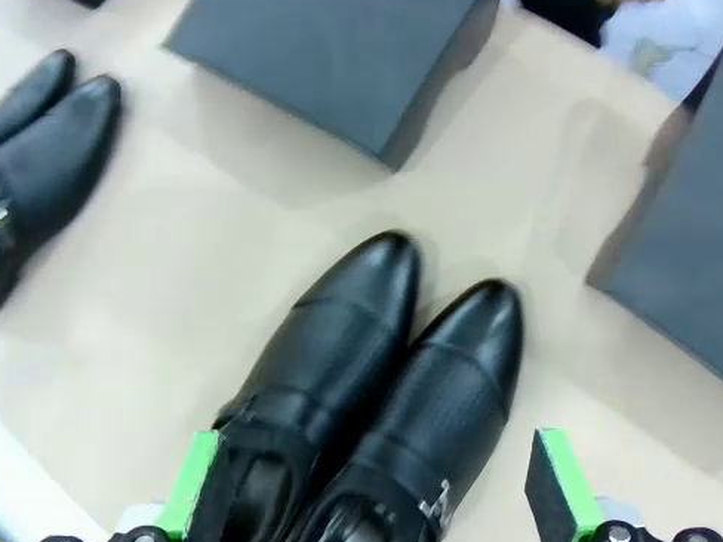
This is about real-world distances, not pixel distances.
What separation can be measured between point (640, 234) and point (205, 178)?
1.098 feet

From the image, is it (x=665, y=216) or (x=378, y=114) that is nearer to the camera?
(x=665, y=216)

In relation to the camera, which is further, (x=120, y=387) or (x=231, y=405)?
(x=120, y=387)

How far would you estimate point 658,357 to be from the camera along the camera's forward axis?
0.356m

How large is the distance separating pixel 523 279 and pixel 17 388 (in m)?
0.448

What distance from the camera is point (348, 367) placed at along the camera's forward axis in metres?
0.319

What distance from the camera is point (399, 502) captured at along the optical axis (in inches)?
10.71

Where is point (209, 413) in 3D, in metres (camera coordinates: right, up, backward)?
(-0.116, -0.108, -0.387)

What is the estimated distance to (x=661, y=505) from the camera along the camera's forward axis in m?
0.329

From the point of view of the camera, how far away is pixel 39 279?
0.431 metres

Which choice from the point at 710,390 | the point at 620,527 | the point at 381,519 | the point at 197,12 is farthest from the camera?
the point at 197,12

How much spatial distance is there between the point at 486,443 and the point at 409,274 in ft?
0.403

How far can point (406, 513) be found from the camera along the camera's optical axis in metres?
0.272

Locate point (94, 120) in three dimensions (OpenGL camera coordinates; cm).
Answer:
(-23.4, 13.5, -41.9)

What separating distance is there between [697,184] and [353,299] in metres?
0.242

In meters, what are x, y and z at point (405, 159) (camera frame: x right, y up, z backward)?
(0.033, 0.086, -0.404)

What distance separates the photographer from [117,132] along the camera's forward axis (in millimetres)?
453

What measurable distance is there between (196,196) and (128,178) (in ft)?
0.242

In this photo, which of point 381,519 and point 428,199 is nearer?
point 381,519

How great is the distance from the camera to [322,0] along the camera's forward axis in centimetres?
36.2

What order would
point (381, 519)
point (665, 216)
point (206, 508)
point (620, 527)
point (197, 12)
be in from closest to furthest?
1. point (620, 527)
2. point (206, 508)
3. point (381, 519)
4. point (665, 216)
5. point (197, 12)

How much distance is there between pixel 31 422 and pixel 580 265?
482 mm

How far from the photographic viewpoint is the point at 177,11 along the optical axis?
0.478m
